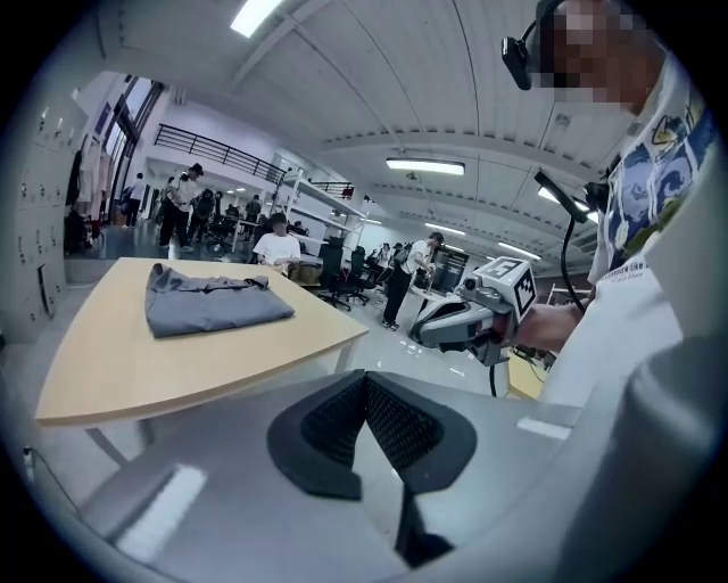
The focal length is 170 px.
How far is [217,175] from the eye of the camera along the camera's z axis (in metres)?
5.084

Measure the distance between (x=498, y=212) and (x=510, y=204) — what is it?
0.332 metres

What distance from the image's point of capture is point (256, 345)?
404 mm

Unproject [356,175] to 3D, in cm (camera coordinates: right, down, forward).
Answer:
(-13.4, -279.9, 378.1)

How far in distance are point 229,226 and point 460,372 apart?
16.814 feet

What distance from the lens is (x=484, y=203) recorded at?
2.955 m

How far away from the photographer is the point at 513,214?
2655 mm

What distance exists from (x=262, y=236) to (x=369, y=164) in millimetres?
2730

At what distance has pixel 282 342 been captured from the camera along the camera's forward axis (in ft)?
1.519

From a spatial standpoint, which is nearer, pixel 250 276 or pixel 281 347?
pixel 281 347

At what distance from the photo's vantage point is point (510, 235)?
12.340ft

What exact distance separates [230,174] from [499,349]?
9.235 meters

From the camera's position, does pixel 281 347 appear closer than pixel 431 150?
Yes

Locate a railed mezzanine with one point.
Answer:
[216,149]

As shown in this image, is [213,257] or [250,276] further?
[213,257]

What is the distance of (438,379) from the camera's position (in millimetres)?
1797

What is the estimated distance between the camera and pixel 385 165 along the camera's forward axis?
306.2 centimetres

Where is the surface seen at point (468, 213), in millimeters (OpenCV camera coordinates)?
(2694, -1940, 3766)
